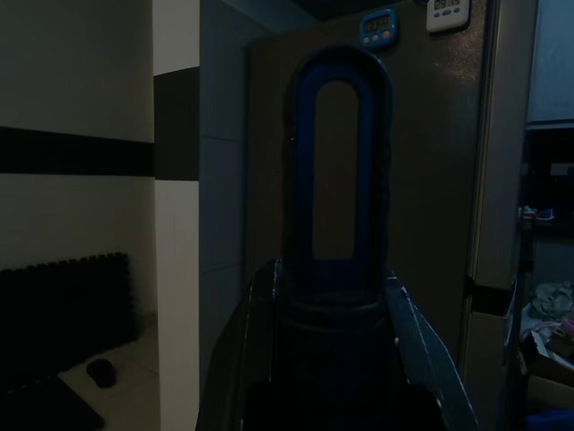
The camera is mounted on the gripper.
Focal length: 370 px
By my estimate, the point at (201, 92) is 27.9in from the camera.
By my estimate, the point at (178, 214) is 30.2in from the camera.
By my estimate, the point at (268, 21) is 32.8in from the camera.
By my estimate, the point at (481, 170) is 20.5in from the camera.
By my estimate, the point at (230, 89) is 30.0in from the camera.
